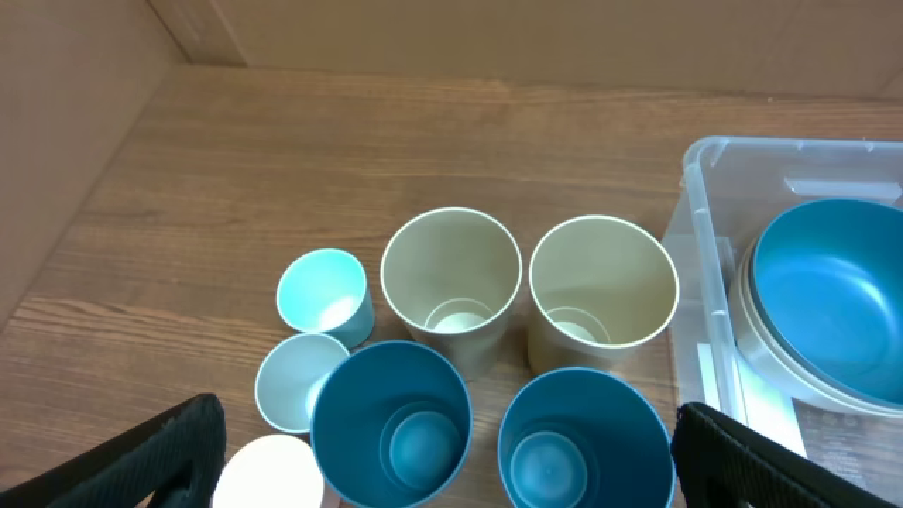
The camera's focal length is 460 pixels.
(1) Is the pixel column number of the container at (751, 175) higher than that of the image's centre column? Return JSON.
Solution: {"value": "yes"}
(2) If the container at (751, 175) is the target, which direction of camera turn would worsen the aim, left or right? Return JSON.
Solution: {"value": "left"}
